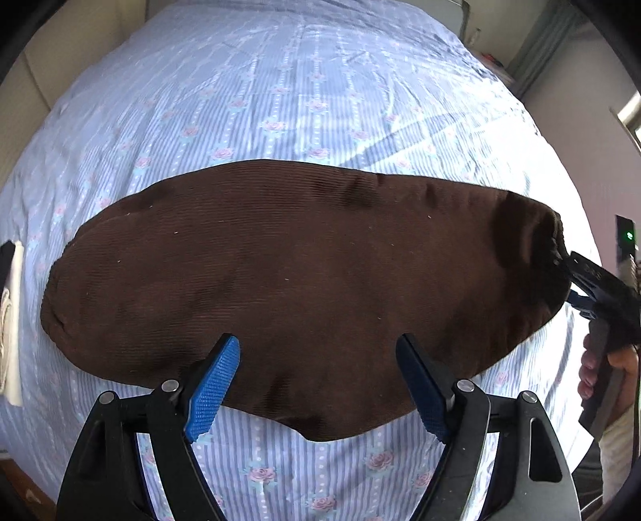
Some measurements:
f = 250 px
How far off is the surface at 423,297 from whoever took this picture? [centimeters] 18.9cm, roughly.
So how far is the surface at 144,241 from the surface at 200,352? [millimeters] Estimated: 93mm.
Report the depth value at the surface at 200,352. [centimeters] Close to 14.5cm.
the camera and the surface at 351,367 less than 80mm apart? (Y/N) N.
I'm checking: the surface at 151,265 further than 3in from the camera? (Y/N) Y.
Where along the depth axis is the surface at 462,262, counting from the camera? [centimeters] Close to 20.5cm.
